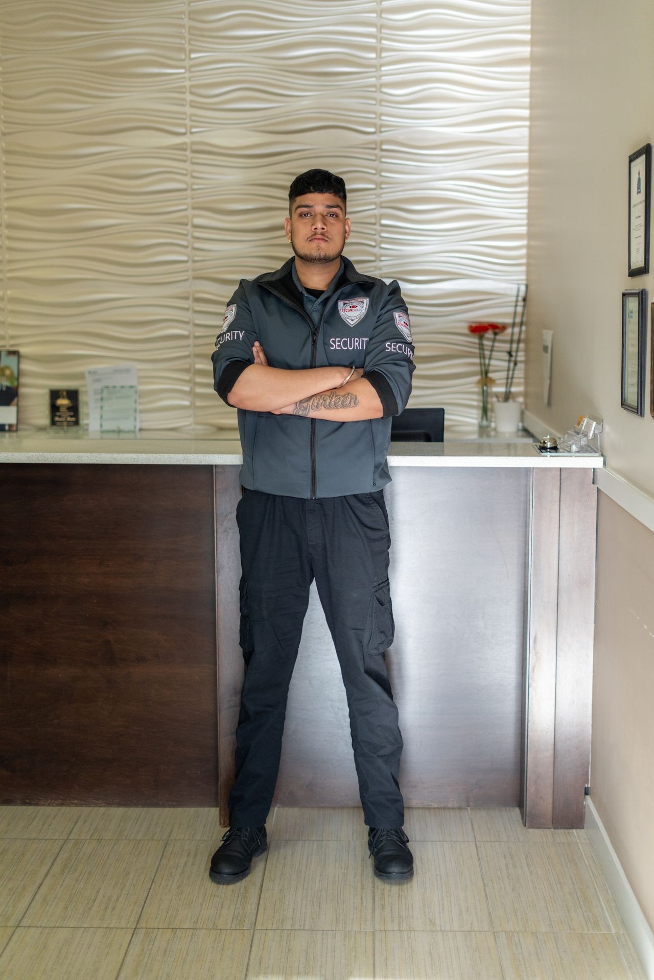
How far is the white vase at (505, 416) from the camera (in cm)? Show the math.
Edges: (509, 399), (509, 434)
Physical span ~ 14.5 cm
Apparent span = 434 - 399 = 35 px
Focal length ~ 940 px
Distance from the camera = focal length * physical span / apparent span = 940 * 14.5 / 35 = 389.4 cm
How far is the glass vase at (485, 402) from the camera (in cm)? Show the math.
Edges: (484, 378), (484, 428)
Physical span ~ 21.9 cm
Apparent span = 428 - 378 = 50 px
Distance from the camera = focal length * physical span / apparent span = 940 * 21.9 / 50 = 411.7 cm
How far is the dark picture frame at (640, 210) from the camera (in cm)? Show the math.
Edges: (640, 147), (637, 275)
Physical span ~ 29.4 cm
Apparent span = sqrt((640 - 637)**2 + (275 - 147)**2) = 128 px
Distance from the camera = focal length * physical span / apparent span = 940 * 29.4 / 128 = 215.9 cm
